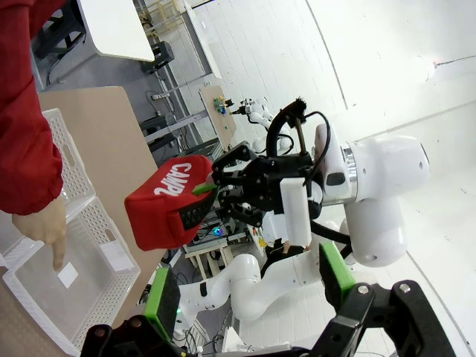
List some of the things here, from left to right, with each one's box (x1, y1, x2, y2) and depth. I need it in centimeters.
1. white plastic basket: [0, 109, 95, 268]; 52.7 cm
2. white plastic basket: [4, 198, 140, 356]; 55.4 cm
3. black chair: [34, 0, 86, 59]; 123.4 cm
4. white table: [51, 0, 155, 83]; 93.4 cm
5. black chair: [139, 41, 175, 74]; 299.5 cm
6. black chair: [139, 113, 176, 153]; 241.9 cm
7. white table: [159, 1, 222, 97]; 278.5 cm
8. white table: [247, 224, 266, 257]; 270.5 cm

